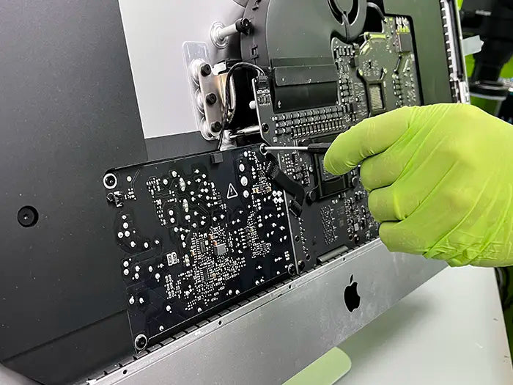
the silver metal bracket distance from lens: 604 mm
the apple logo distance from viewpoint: 658 mm
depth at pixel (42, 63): 480 mm
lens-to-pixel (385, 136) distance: 534 mm
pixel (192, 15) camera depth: 612 mm
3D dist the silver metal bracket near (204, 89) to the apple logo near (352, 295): 233 mm
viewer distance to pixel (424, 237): 543 mm
